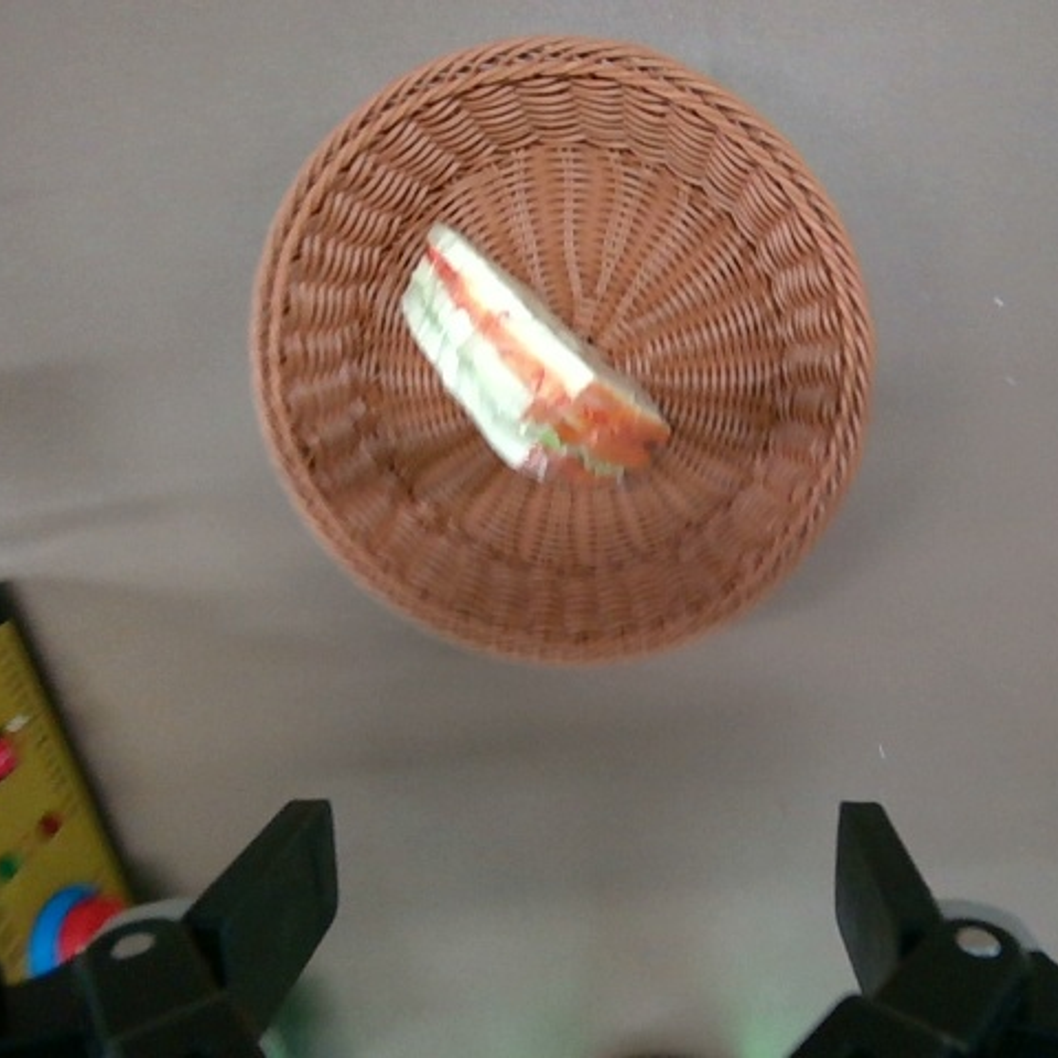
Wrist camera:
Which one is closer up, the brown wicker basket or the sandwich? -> The sandwich is in front.
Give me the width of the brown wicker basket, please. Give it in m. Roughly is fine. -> About 0.29 m.
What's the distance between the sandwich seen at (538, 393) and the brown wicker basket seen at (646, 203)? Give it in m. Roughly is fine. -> About 0.14 m, straight-line.
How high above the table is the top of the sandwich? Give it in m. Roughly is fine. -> Its top is 0.13 m up.
